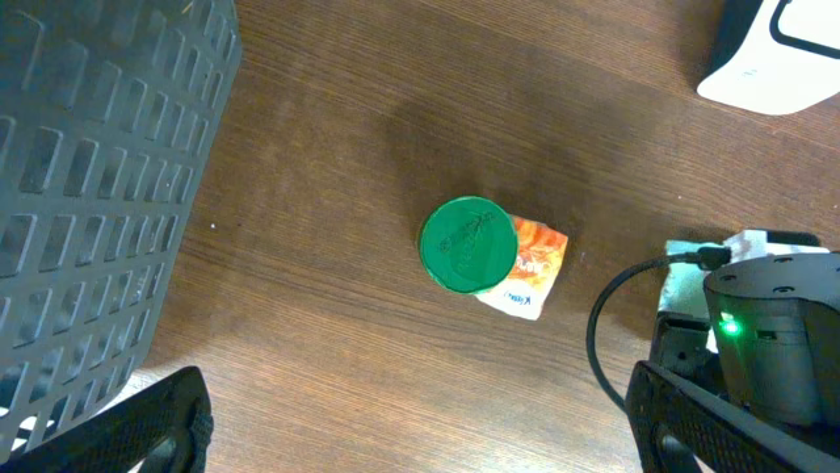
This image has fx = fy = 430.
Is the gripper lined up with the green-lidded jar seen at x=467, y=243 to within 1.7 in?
No.
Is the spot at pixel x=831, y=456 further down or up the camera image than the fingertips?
In the camera image, the spot at pixel x=831, y=456 appears further down.
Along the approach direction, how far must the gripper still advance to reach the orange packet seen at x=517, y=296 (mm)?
Still 214 mm.
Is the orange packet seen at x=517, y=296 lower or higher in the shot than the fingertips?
In the shot, the orange packet seen at x=517, y=296 appears higher than the fingertips.
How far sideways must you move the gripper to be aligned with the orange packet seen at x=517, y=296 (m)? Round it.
Roughly 0.08 m to the right.
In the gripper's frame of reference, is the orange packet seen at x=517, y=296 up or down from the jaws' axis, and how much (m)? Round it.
It's 0.12 m down in the gripper's frame.
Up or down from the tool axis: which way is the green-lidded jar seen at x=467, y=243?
The gripper should go down.
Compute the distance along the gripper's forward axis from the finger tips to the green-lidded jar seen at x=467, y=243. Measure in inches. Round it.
7 in or so.
